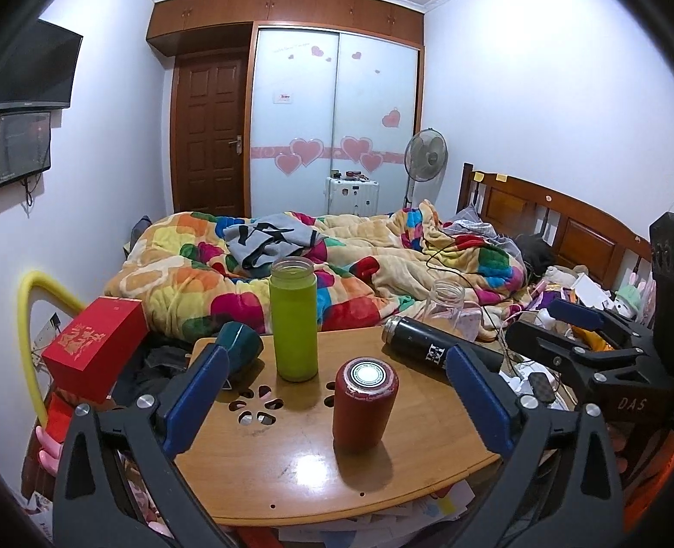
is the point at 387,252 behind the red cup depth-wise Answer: yep
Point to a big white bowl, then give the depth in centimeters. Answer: I can't see the big white bowl here.
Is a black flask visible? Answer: yep
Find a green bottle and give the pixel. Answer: 294,320
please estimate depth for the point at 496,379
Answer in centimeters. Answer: 8.6cm
